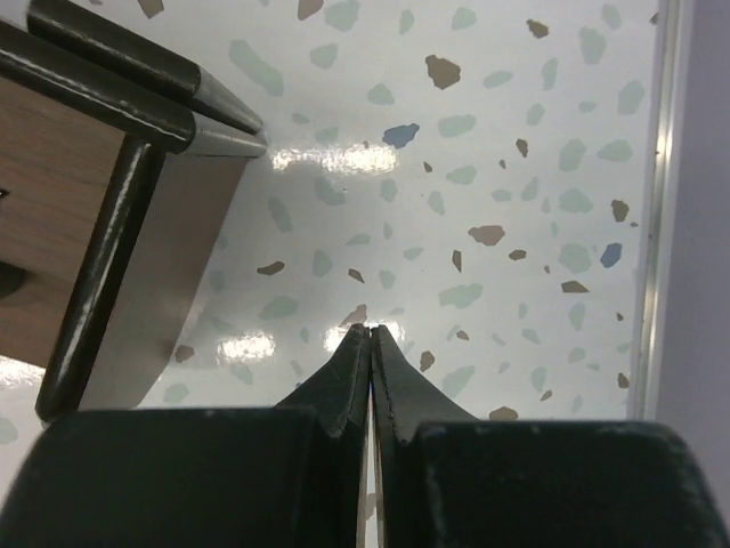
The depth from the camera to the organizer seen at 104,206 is 9.6 cm.
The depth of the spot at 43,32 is 8.2 cm.
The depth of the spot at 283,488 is 3.2 cm.
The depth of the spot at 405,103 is 23.1 cm.
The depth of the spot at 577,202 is 25.7 cm.
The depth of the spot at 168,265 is 14.5 cm.
